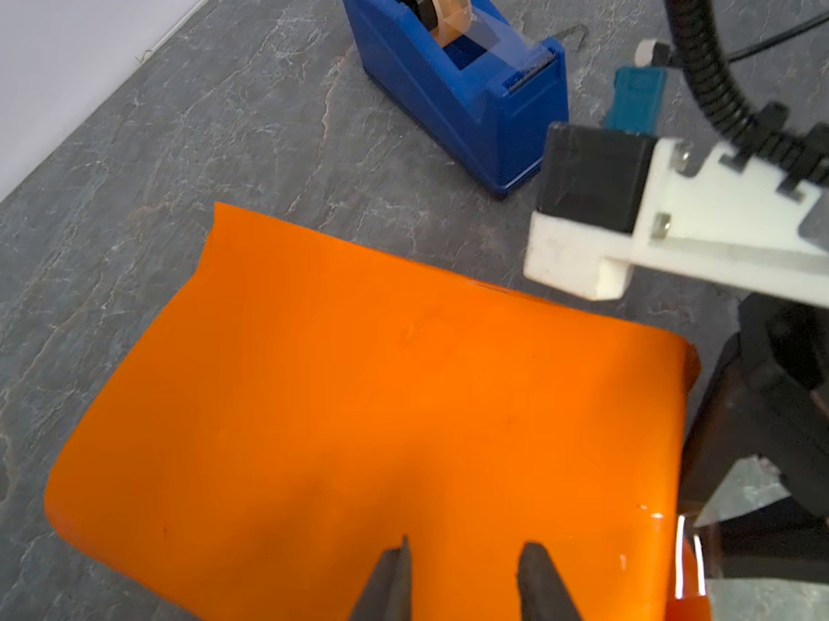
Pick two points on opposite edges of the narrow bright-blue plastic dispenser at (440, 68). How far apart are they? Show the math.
Real span ≈ 8.0 cm
Edges: (402, 109), (497, 10)
Apparent span = sqrt((497 - 402)^2 + (109 - 10)^2) = 137 px
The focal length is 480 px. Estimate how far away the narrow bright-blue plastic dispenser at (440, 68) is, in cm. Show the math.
Distance = focal length * real span / apparent span = 480 * 8.0 / 137 = 28.0 cm
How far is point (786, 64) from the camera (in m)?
0.298
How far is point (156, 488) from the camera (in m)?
0.169
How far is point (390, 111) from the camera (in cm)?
32.6
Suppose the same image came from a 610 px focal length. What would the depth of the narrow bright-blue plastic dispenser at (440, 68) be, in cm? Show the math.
Distance = focal length * real span / apparent span = 610 * 8.0 / 137 = 35.6 cm
